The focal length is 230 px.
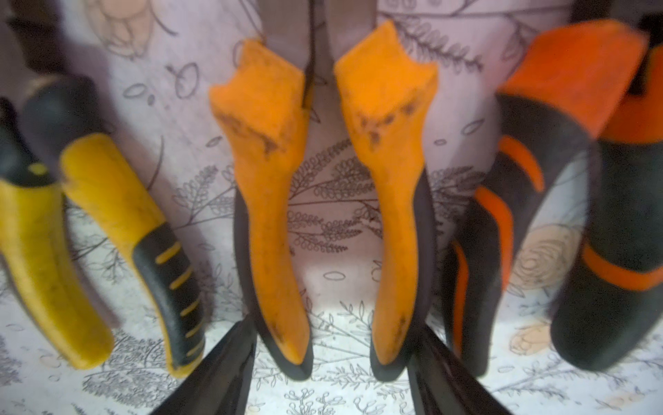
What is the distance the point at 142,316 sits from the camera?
10.1 cm

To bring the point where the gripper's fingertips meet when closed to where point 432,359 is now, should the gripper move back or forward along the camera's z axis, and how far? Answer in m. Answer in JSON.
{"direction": "back", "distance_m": 0.023}

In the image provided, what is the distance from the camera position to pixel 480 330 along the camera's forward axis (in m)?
0.069

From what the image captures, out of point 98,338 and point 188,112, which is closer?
point 188,112

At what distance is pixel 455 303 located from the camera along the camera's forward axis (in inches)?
2.80

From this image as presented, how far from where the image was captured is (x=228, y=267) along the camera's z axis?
3.55 inches

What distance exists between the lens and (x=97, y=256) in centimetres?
8.9

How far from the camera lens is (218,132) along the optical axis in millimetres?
69

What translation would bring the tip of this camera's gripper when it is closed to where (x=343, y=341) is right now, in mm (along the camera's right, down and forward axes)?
(7, 6, 8)

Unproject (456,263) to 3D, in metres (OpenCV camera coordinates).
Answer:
(0.039, 0.016, 0.069)

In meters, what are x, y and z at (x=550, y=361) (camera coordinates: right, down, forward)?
(0.101, 0.066, 0.104)

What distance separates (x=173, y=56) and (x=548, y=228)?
126 mm

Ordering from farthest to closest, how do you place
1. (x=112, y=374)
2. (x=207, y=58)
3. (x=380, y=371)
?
(x=112, y=374) → (x=380, y=371) → (x=207, y=58)

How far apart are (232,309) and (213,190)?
5.1 cm

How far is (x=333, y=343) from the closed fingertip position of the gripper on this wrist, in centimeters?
1.2

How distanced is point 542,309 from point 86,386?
221 mm

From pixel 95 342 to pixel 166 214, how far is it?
62 millimetres

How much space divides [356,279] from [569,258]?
7.7 cm

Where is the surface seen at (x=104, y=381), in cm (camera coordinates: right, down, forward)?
(-11.5, 8.6, 12.0)

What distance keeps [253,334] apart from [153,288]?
4.1 centimetres

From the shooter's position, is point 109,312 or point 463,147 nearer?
point 463,147

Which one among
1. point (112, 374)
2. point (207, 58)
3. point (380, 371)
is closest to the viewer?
point (207, 58)

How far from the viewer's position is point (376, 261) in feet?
0.286

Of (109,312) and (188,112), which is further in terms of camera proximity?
(109,312)

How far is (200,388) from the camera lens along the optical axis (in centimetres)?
6.2

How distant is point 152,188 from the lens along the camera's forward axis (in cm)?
7.6

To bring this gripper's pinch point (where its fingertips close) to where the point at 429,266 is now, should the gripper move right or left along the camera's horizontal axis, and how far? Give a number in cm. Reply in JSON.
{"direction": "right", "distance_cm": 2.8}
